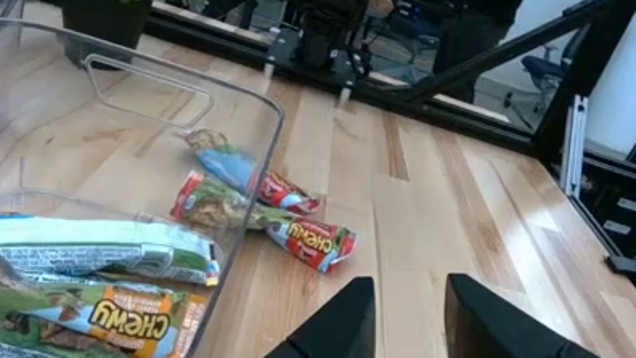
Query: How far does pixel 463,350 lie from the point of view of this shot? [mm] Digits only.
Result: 85
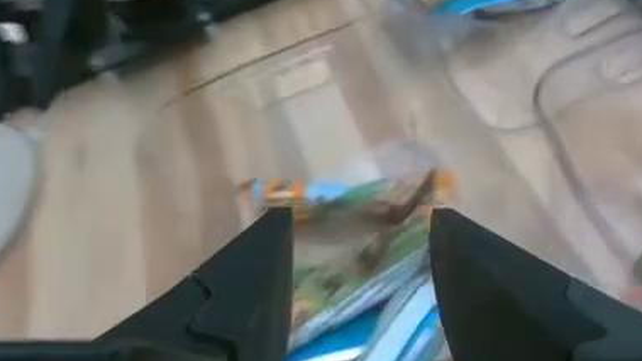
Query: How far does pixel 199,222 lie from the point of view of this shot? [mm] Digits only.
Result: 395
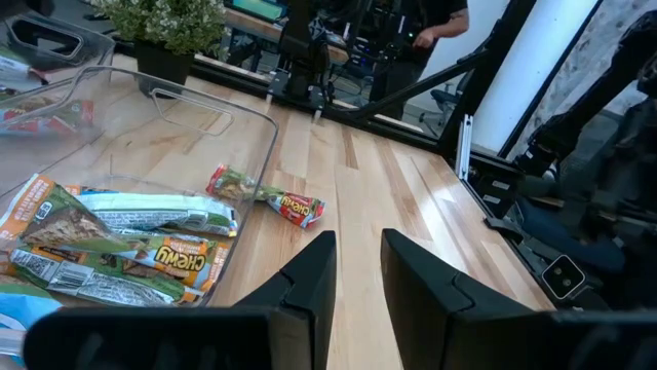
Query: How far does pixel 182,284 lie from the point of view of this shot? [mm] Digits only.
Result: 237
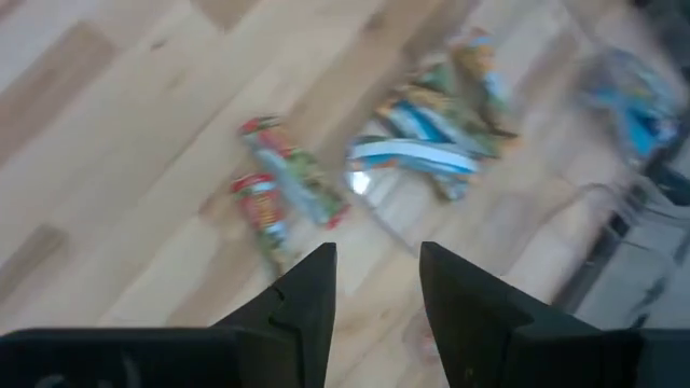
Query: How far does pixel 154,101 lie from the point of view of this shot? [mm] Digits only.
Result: 311
